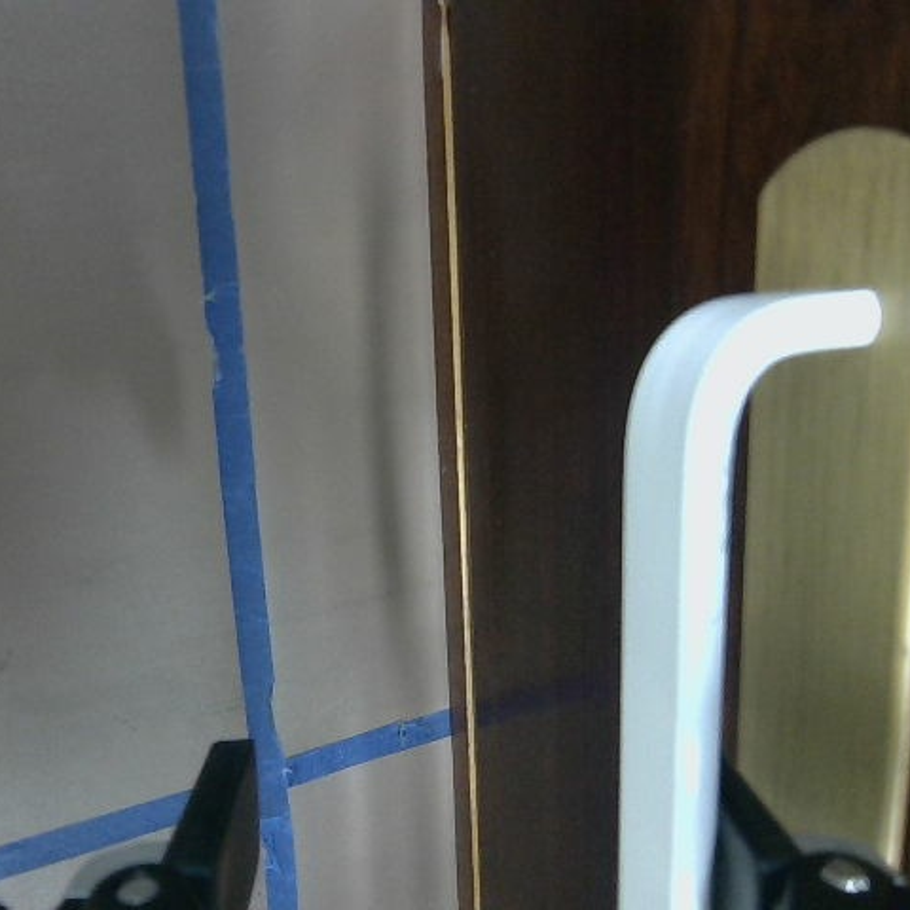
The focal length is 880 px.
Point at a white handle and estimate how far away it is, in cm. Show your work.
Position in the image: (700, 370)
Endpoints: (620, 817), (776, 294)
Apparent size = √((776 - 620)² + (817 - 294)²) = 546 px
Actual size ≈ 8.1 cm
Depth = focal length × actual size / apparent size = 880 × 8.1 / 546 = 13.1 cm
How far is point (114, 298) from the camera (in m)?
0.228
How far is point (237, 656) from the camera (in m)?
0.260
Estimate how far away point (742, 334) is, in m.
0.122
